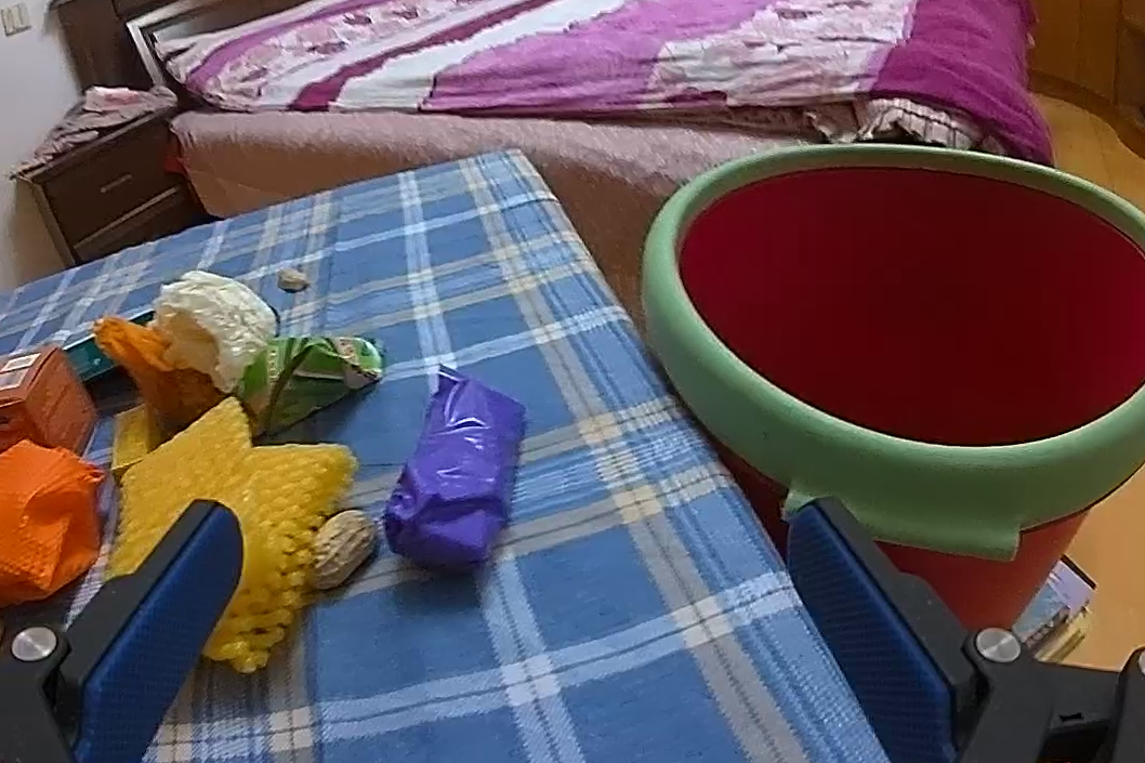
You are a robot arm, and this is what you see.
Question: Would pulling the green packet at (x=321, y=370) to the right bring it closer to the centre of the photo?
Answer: Yes

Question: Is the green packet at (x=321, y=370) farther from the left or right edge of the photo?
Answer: Right

